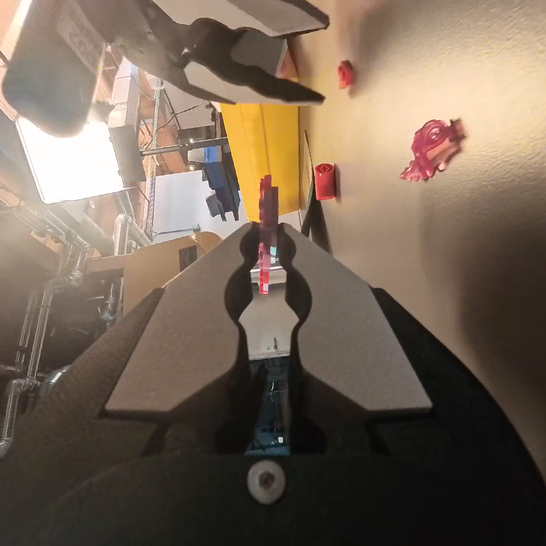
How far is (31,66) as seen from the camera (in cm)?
17.7

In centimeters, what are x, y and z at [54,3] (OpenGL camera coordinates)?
(-12.9, 16.1, -18.6)

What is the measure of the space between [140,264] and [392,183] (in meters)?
0.609

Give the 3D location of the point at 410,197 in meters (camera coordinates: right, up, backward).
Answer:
(0.053, 0.030, -0.125)

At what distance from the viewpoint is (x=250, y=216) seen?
23.46 inches

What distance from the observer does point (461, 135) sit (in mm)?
88

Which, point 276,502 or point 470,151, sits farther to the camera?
point 470,151

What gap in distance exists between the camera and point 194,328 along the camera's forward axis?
8.3 centimetres

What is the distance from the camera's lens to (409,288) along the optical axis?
13.8cm

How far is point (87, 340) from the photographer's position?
12.112ft

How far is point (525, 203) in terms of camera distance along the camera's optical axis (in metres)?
0.069

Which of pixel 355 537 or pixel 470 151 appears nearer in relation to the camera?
pixel 355 537

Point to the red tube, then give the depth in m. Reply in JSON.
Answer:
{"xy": [325, 180], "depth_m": 0.254}

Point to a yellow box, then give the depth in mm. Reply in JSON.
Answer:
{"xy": [261, 144], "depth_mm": 464}

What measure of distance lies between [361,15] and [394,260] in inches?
4.63

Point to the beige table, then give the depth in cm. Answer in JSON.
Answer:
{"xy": [513, 40], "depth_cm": 6.6}

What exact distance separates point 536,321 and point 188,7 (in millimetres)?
209

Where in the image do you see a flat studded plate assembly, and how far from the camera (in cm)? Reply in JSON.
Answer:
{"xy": [267, 208], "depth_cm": 12.9}

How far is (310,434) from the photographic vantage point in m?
0.193

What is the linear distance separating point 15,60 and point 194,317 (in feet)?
0.664
